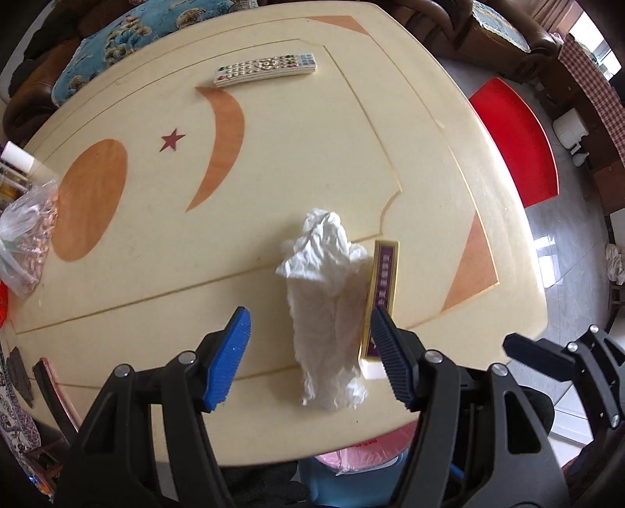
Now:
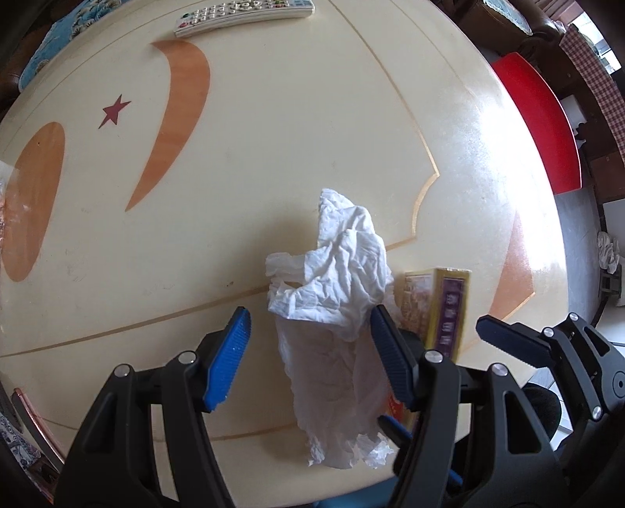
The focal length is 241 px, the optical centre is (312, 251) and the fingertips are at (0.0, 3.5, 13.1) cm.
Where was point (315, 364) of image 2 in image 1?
[310, 317]
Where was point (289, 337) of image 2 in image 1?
[293, 291]
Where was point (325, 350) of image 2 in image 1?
[317, 305]
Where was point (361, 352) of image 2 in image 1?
[341, 306]
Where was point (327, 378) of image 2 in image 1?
[318, 328]
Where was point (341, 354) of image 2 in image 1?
[328, 309]
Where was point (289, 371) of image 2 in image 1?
[293, 314]
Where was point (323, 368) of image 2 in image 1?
[316, 320]
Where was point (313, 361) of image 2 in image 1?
[308, 315]
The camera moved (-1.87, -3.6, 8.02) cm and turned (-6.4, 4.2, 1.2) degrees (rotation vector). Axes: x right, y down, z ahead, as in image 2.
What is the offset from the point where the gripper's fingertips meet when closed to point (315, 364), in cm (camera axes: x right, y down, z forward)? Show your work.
In image 1: (310, 317)
Lens distortion: too large to triangulate
Depth: about 12.6 cm
Right of the camera: about 0.1 cm
Down from the camera: about 6.4 cm
Offset = (right, down, depth) - fingertips = (0.1, 6.4, 12.6) - (0.0, 3.5, 13.1) = (0.1, 2.9, -0.5) cm
If I closed now, would that point be between the fingertips? no
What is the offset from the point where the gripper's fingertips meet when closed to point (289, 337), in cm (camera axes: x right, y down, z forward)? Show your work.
In image 1: (293, 291)
Lens distortion: small
Without the rotation = (293, 291) rotated by (6.4, -4.2, -1.2) degrees = (276, 265)
Shift in y = 265 - 337 = -72 px
Pixels from centre = 265 - 251 = 14 px
Depth = (focal length * move down - pixels from centre * move ahead) / shift = (241 * (-3.6) - 14 * 8.02) / (-72) = (-867.6 - 112.28) / (-72) = -979.88 / (-72) = 13.6 cm
Right of the camera: about -1.4 cm
Down from the camera: about 5.1 cm
Offset = (right, down, depth) - fingertips = (-1.4, 5.1, 13.6) - (0.0, 3.5, 13.1) = (-1.4, 1.6, 0.5) cm
If I closed now, would that point be between the fingertips? maybe
